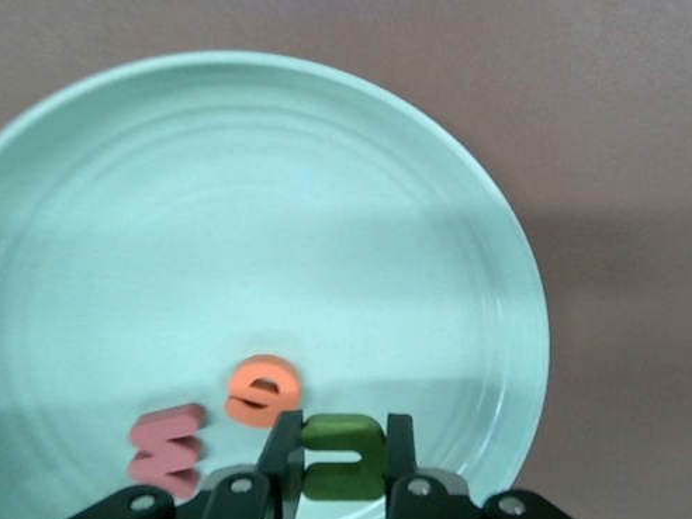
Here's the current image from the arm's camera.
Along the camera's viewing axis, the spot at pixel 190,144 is 17.8 centimetres out.
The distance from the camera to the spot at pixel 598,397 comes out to 20.9 centimetres.
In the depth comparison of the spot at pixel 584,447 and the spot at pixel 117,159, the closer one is the spot at pixel 117,159.
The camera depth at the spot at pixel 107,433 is 20.3 centimetres.
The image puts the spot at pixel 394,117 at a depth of 16.0 centimetres.
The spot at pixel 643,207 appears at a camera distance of 19.2 centimetres.
